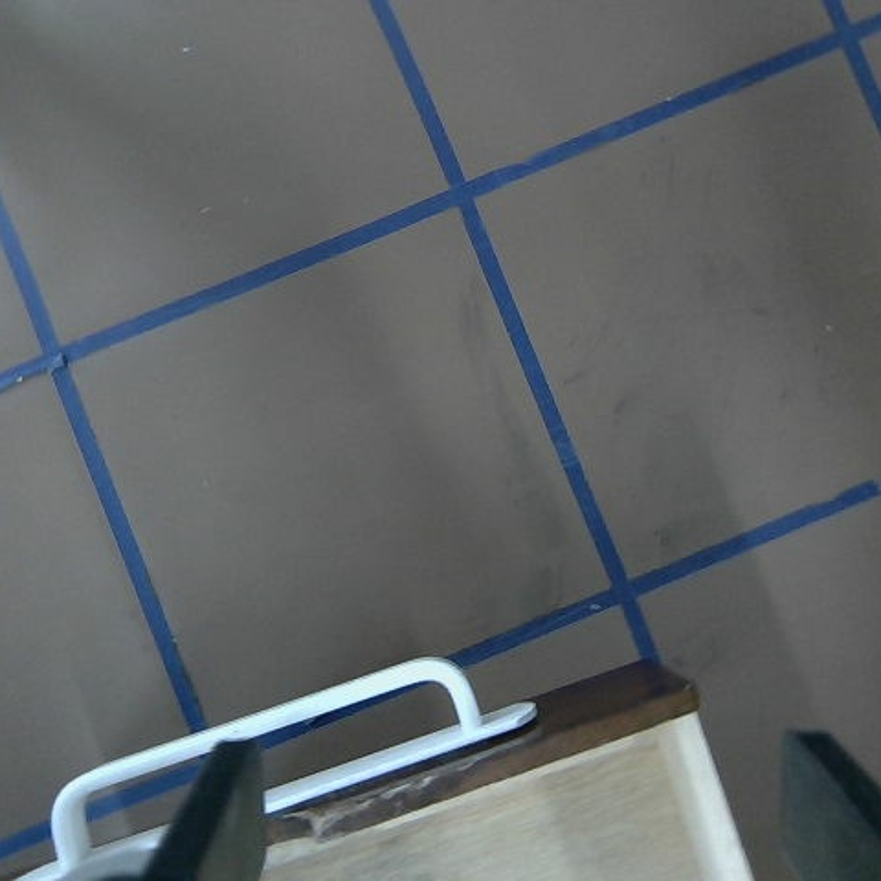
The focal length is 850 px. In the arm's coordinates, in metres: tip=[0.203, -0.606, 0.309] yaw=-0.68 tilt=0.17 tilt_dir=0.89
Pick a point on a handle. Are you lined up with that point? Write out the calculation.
Handle: at (70, 826)
Where the gripper would land: (477, 588)
Gap right in the image ≈ -0.157 m
Gap up in the image ≈ -0.072 m
Image right, in the arm's axes = (cos(yaw), sin(yaw)) = (cos(-0.68), sin(-0.68)) = (0.778, -0.629)
Image up, in the arm's axes = (-sin(yaw), cos(yaw)) = (0.629, 0.778)
Move = gap right × image right + gap up × image up = -0.157 × (0.778, -0.629) + (-0.072) × (0.629, 0.778) = (-0.167, 0.043) m
Target = tip + move = (0.203, -0.606) + (-0.167, 0.043) = (0.036, -0.563) m
Distance to move = √((-0.167)² + 0.043²) = 0.172 m
Lined up (within 0.02 m)? 0.172 ≥ 0.02, so no
